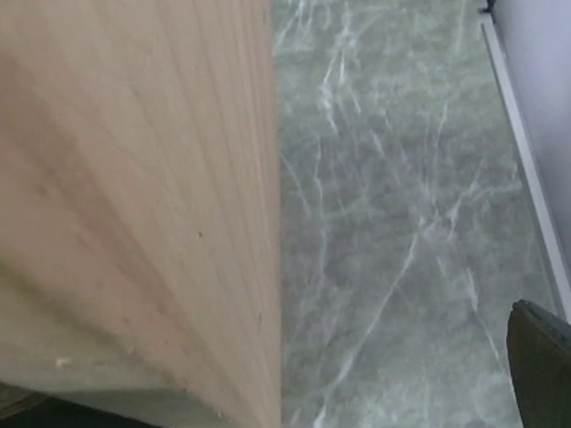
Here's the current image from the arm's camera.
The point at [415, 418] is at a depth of 37.4 cm.
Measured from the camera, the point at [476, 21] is 51.3 cm away.
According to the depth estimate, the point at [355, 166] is 45.3 cm from the camera.
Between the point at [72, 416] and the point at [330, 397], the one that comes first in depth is the point at [72, 416].
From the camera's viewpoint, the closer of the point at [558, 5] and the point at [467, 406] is the point at [467, 406].
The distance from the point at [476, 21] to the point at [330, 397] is 35.6 cm.
